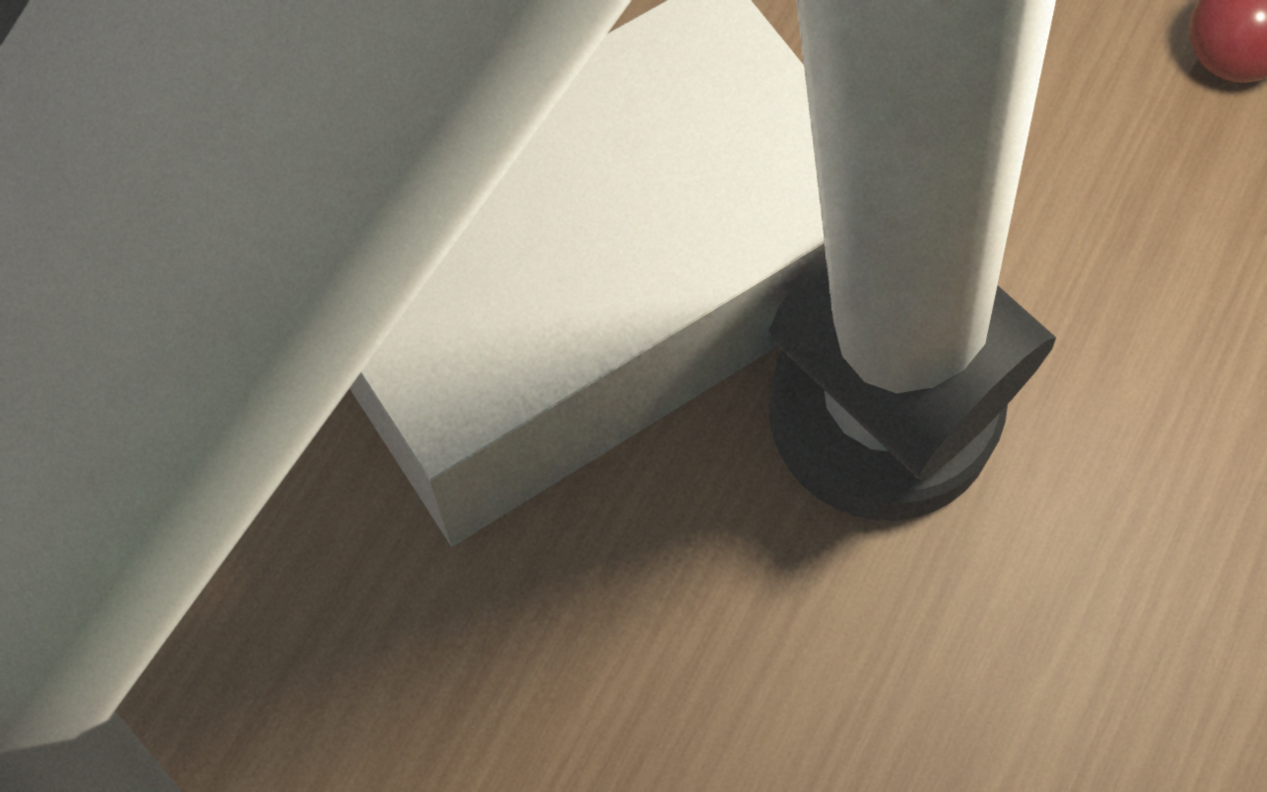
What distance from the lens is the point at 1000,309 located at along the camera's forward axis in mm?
706

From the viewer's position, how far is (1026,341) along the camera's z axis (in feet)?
2.29

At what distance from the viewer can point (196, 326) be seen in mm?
211

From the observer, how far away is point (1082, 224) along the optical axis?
0.86 meters

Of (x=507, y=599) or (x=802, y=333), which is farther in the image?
(x=507, y=599)

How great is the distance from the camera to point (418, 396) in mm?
723

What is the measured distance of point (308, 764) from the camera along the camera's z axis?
76.1 centimetres

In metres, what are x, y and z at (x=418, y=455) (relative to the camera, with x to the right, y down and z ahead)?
(-0.090, 0.025, 0.713)

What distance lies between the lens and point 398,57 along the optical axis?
0.20m

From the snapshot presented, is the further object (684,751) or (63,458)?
(684,751)

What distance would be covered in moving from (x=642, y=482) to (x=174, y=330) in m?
0.61

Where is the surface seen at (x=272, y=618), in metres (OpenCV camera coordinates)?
(-0.167, 0.103, 0.786)

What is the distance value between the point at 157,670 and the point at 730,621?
10.37 inches

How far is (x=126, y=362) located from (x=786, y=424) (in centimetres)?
59.2

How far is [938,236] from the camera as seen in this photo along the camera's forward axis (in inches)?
20.06

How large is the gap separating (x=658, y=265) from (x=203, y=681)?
28.1cm

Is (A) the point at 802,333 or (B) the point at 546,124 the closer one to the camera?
(A) the point at 802,333
